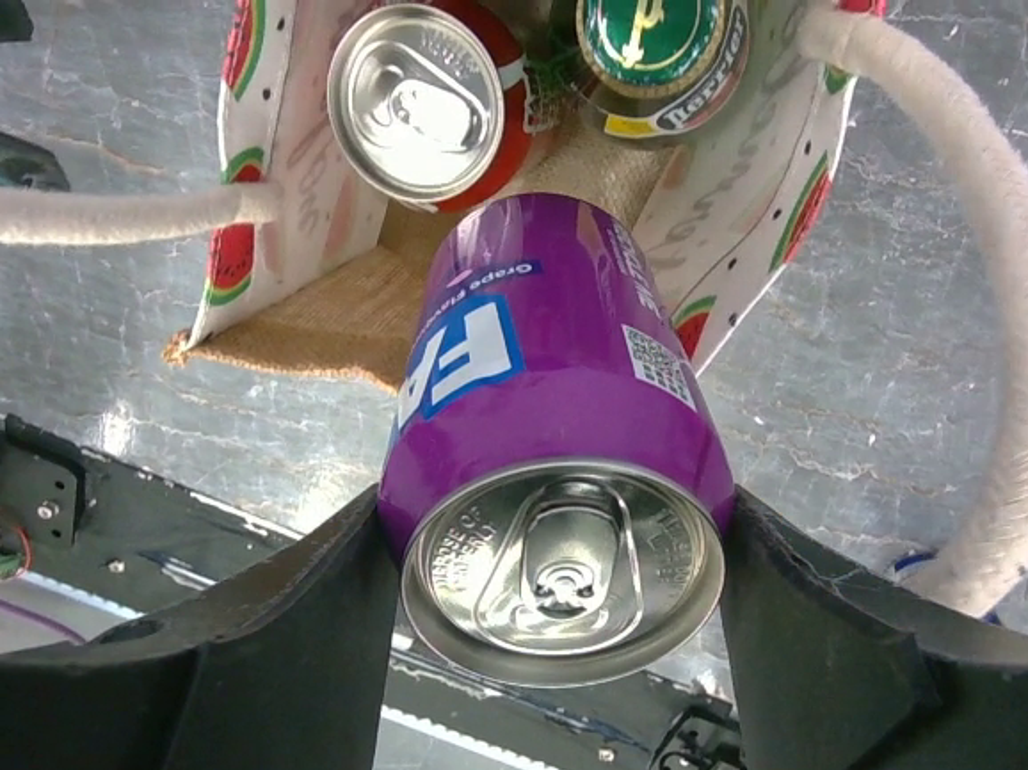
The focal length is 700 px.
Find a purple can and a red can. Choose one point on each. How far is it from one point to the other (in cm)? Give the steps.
Purple can: at (561, 454), depth ≈ 10.3 cm
Red can: at (427, 98), depth ≈ 20.2 cm
Offset across the image ≈ 10.8 cm
Depth offset = 20.2 - 10.3 = 9.9 cm
Distance = sqrt(offset across the image^2 + depth offset^2) = sqrt(10.8^2 + 9.9^2) = 14.7 cm
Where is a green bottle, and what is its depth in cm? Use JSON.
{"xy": [653, 52], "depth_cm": 13.1}
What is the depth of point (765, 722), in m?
0.109
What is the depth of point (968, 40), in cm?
27.9
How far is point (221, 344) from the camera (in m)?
0.213
